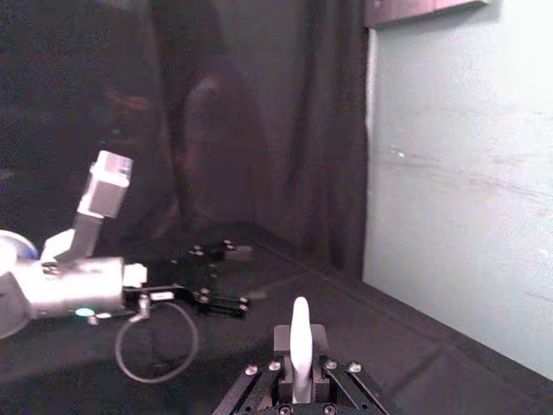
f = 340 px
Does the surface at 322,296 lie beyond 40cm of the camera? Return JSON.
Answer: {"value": true}
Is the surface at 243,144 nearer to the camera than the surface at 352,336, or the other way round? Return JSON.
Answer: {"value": "surface at 352,336"}
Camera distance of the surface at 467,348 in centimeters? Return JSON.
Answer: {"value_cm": 43}
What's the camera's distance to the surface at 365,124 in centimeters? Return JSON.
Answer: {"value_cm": 87}
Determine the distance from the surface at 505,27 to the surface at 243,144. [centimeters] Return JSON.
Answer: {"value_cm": 58}
